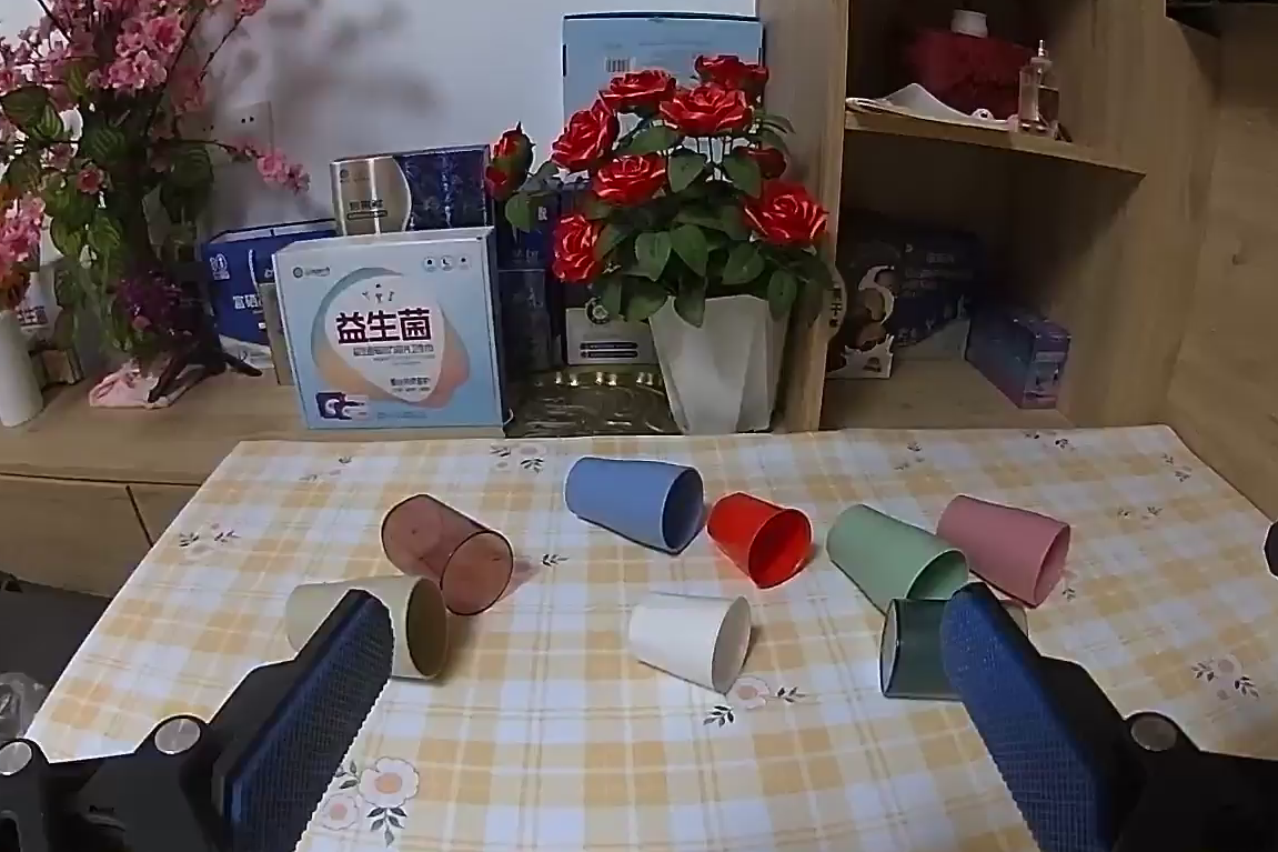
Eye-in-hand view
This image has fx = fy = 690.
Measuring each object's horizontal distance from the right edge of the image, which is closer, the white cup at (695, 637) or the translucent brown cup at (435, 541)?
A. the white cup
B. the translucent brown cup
A. the white cup

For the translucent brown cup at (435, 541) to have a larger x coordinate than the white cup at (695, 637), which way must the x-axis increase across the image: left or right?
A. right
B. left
B. left

